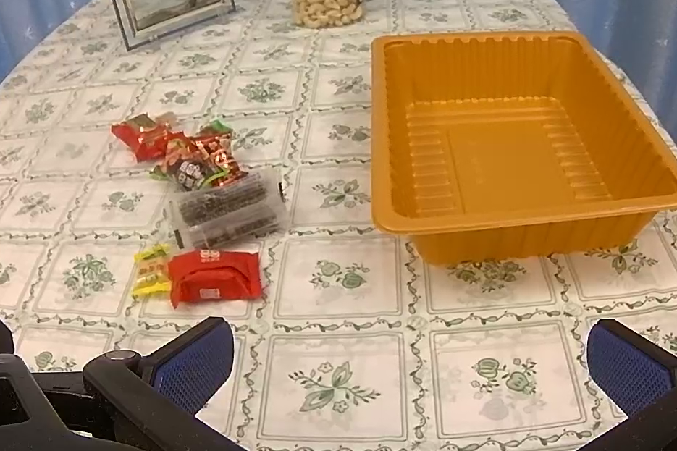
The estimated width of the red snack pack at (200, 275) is 3.3 cm.
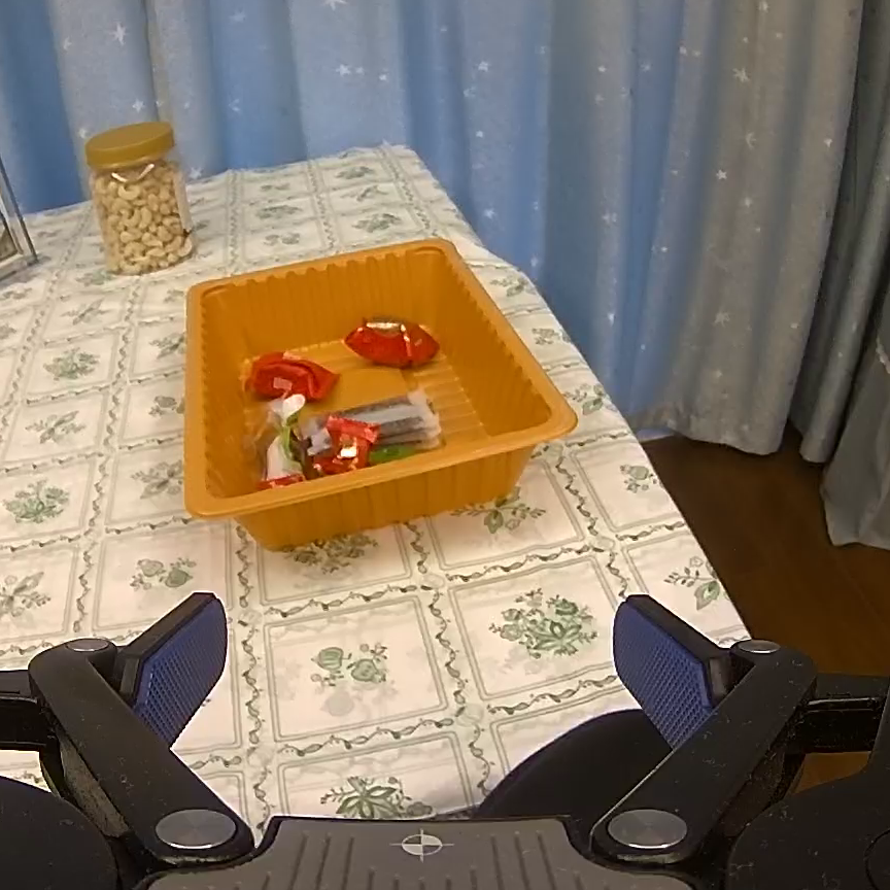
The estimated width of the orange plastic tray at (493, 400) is 21.2 cm.
